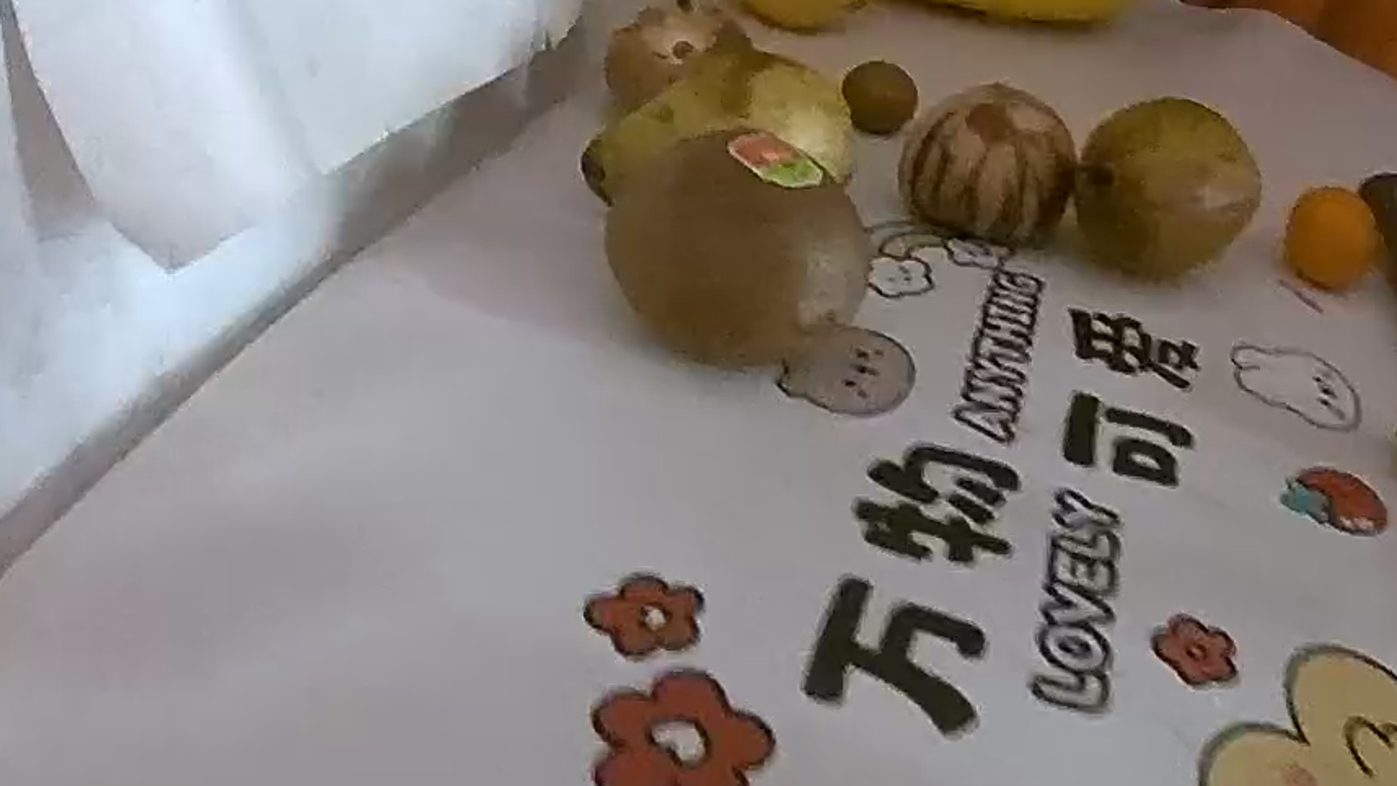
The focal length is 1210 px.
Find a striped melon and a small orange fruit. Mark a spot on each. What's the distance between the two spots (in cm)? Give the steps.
Striped melon: at (983, 163), depth ~ 33.7 cm
Small orange fruit: at (1327, 245), depth ~ 36.6 cm
Gap across the image ~ 12.0 cm
Depth gap = 36.6 - 33.7 = 2.9 cm
Total distance = sqrt(gap across the image**2 + depth gap**2) = sqrt(12.0**2 + 2.9**2) = 12.3 cm
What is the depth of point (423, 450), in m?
0.246
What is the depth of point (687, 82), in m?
0.309
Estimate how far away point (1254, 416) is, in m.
0.309
